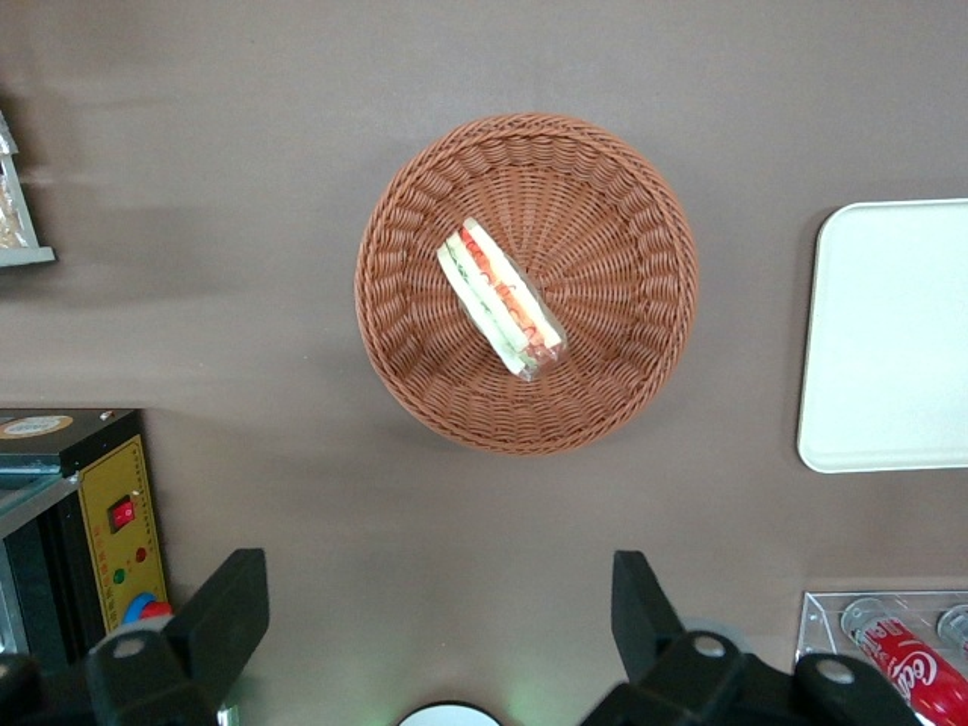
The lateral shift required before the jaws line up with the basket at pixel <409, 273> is 6 cm to the left.
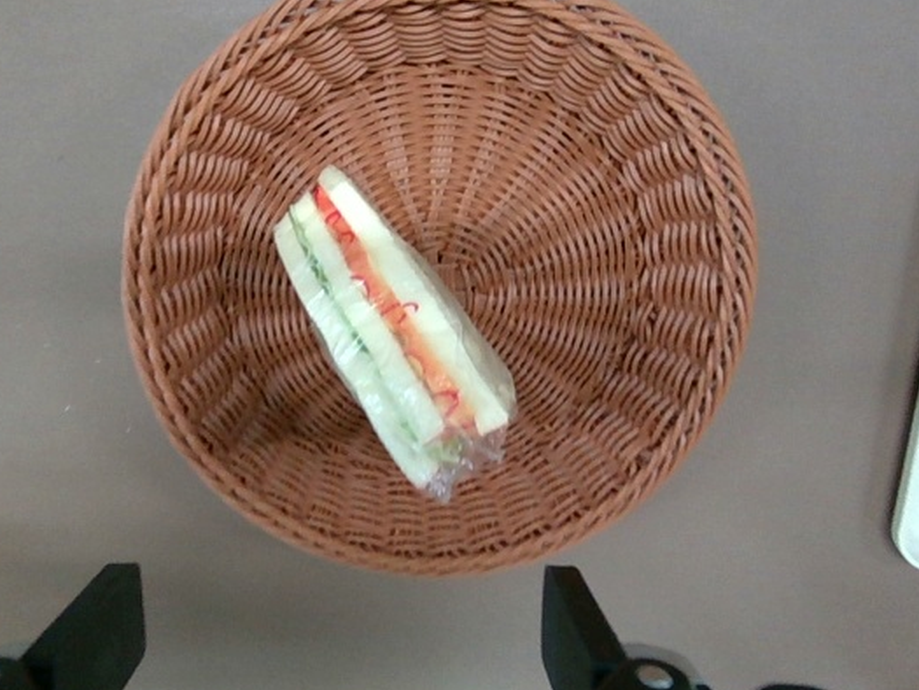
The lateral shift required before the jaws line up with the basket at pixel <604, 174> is 11 cm to the right.
